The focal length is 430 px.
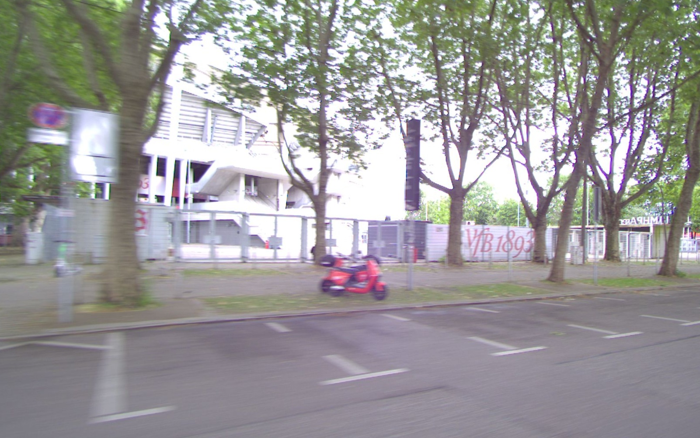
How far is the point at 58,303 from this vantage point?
31.6 ft

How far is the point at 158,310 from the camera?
8705 mm

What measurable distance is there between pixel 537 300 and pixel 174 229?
680 inches

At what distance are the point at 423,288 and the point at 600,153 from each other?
26034 mm

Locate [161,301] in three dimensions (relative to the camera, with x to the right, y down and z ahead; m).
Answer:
(-4.03, 1.71, 9.53)

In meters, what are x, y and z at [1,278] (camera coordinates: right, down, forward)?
(-10.18, 1.69, 13.31)

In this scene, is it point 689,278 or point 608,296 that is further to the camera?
point 689,278

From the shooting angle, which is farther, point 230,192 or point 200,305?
point 230,192

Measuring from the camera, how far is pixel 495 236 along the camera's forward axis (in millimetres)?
31294

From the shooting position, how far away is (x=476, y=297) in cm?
1137

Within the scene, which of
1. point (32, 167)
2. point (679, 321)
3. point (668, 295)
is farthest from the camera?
point (32, 167)

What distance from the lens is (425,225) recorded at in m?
28.4

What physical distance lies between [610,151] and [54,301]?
3229 cm

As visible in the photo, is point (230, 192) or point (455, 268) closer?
point (455, 268)

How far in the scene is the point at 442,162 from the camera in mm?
22047

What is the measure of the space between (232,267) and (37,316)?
9286mm

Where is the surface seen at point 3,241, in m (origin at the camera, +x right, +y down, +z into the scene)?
(-26.01, 1.67, 34.36)

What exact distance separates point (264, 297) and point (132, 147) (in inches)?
168

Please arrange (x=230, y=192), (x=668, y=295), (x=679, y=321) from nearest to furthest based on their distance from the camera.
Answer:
(x=679, y=321), (x=668, y=295), (x=230, y=192)

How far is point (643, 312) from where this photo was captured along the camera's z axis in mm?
8780

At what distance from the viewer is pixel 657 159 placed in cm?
2781

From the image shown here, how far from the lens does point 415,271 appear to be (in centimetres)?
1743

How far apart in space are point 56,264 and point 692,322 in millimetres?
20652
